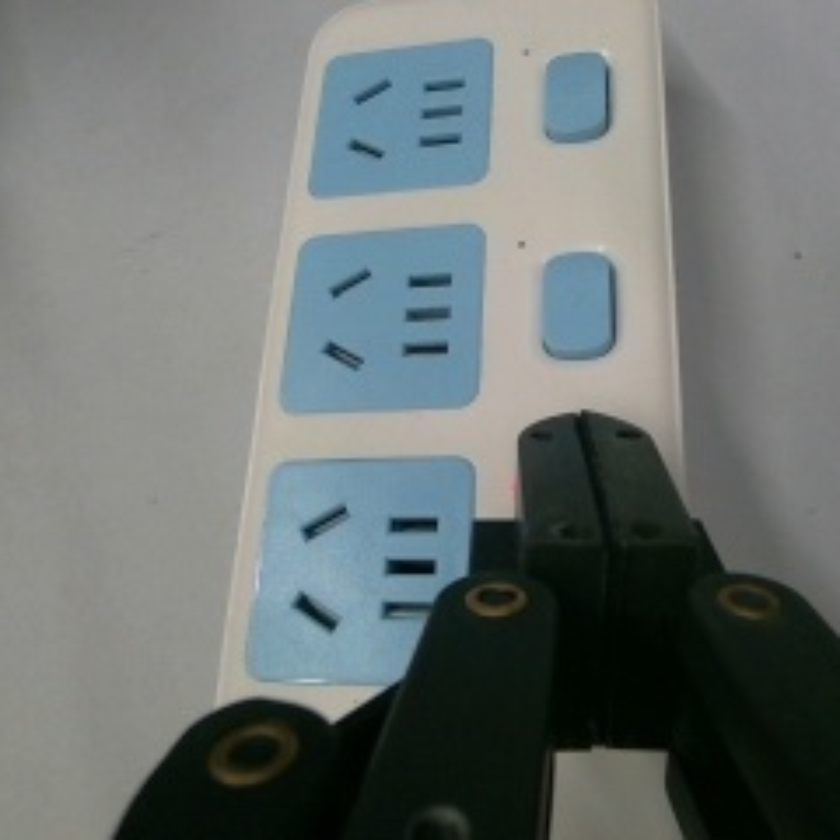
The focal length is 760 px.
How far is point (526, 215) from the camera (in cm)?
12.9
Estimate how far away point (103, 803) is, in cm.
13.9
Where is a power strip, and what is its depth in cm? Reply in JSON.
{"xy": [470, 306], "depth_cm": 12.5}
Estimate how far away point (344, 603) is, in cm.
11.2
